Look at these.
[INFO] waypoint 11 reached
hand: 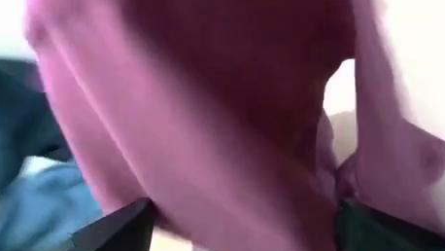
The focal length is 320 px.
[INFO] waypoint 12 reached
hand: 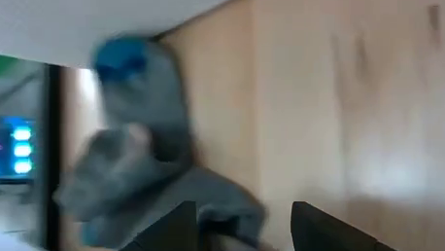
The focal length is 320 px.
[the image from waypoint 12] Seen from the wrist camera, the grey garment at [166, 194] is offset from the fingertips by 40 mm left.
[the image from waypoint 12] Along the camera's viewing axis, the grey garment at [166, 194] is 181 mm out.
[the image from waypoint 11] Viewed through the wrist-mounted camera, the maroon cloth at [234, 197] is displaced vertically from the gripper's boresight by 11 mm up.
